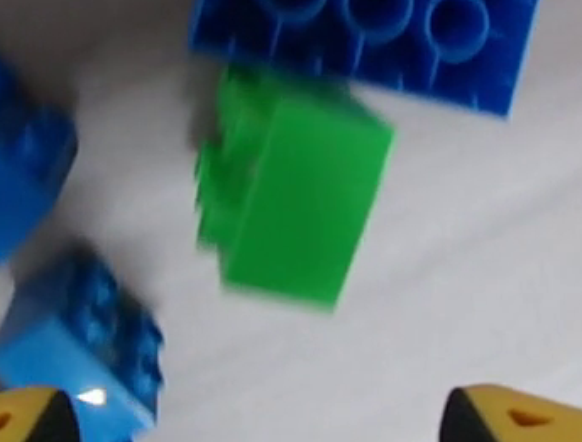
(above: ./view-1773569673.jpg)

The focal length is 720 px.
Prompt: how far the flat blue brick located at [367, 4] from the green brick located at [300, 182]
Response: 0.043 m

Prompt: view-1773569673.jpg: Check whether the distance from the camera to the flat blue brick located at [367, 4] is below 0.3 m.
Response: yes

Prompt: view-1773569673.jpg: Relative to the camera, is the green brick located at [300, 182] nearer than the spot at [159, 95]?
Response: yes

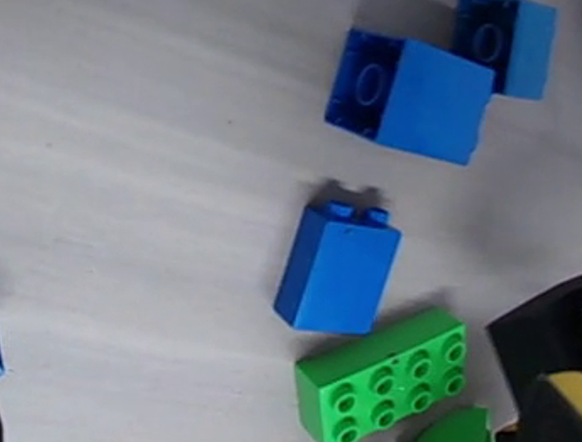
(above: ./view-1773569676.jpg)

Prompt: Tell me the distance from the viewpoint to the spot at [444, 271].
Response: 0.279 m

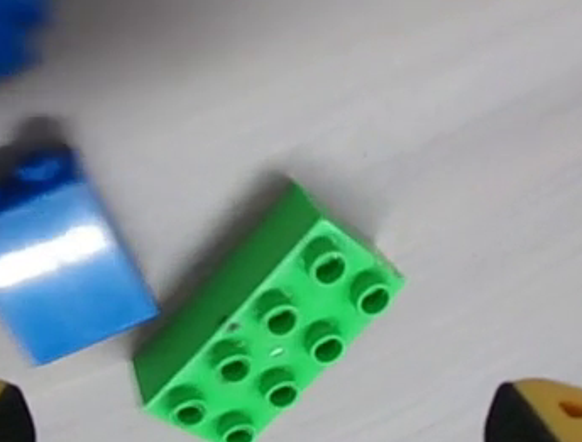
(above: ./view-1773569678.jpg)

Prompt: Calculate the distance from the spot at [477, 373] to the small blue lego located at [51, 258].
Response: 0.143 m

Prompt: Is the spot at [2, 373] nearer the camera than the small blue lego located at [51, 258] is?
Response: no

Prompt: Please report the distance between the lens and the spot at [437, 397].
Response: 0.219 m

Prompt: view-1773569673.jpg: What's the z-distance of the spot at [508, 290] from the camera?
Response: 0.177 m

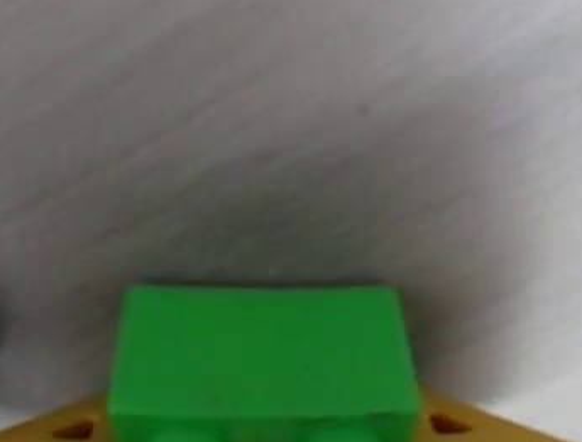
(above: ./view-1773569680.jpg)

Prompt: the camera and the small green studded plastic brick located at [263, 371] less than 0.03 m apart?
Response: no

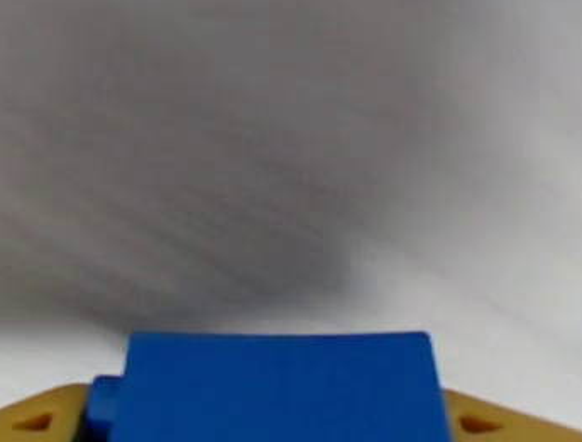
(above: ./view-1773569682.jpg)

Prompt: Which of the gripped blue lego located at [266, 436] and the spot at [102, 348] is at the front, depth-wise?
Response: the gripped blue lego located at [266, 436]

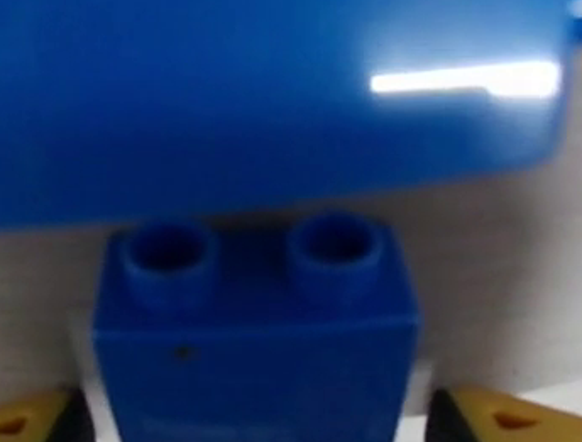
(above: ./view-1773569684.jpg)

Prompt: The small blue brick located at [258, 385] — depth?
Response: 0.071 m

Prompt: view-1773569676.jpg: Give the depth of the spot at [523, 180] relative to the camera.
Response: 0.287 m

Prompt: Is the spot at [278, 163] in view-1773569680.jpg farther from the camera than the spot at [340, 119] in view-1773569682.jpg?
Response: no

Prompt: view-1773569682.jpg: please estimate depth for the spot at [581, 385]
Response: 0.160 m

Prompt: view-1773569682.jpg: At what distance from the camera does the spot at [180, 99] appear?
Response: 0.088 m

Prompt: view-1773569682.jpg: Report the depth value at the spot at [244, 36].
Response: 0.085 m

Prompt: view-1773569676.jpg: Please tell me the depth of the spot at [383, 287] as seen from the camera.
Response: 0.246 m

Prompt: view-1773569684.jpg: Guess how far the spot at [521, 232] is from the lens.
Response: 0.082 m

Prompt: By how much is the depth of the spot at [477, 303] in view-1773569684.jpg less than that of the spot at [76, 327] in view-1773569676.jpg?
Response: 0.125 m

